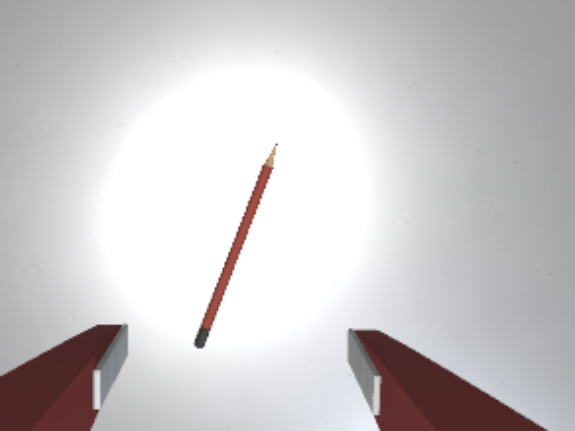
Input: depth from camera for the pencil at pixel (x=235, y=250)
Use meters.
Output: Approximately 0.337 meters
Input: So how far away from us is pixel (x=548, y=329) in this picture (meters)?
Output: Approximately 0.361 meters
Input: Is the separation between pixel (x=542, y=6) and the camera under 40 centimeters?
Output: Yes
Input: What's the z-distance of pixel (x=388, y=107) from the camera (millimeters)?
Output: Approximately 334 millimeters
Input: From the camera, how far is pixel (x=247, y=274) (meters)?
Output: Approximately 0.347 meters
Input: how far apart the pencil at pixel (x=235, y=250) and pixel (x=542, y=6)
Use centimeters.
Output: Approximately 25.2 centimeters
